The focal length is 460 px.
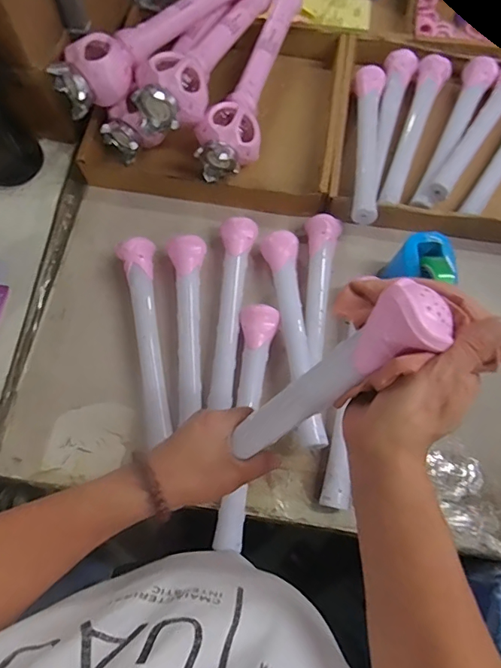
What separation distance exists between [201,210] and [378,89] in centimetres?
35.4

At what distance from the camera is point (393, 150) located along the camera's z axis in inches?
29.87

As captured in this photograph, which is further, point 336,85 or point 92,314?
point 336,85

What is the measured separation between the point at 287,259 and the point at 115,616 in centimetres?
48.4

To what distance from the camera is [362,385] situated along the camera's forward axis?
0.315m

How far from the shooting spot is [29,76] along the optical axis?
0.636 metres

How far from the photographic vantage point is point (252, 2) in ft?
2.549

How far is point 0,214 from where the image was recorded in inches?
28.15

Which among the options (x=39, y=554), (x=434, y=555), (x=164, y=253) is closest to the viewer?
(x=434, y=555)

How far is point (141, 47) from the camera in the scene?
679 mm

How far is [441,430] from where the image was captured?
0.937 feet

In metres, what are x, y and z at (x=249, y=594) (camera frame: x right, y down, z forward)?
(-0.001, 0.190, 0.337)

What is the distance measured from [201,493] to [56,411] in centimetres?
32.5

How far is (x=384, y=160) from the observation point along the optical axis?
2.393 ft

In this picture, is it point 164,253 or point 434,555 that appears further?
point 164,253

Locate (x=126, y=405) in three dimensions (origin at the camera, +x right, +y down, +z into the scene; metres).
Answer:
(-0.166, 0.095, 0.615)

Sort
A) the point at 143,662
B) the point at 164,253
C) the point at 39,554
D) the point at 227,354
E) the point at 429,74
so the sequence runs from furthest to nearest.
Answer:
1. the point at 429,74
2. the point at 164,253
3. the point at 227,354
4. the point at 39,554
5. the point at 143,662

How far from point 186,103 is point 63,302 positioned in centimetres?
33.2

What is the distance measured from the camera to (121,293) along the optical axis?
659 mm

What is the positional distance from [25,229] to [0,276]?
3.26 inches

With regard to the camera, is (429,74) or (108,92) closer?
(108,92)

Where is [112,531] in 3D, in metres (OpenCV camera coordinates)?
(-0.106, 0.151, 0.354)
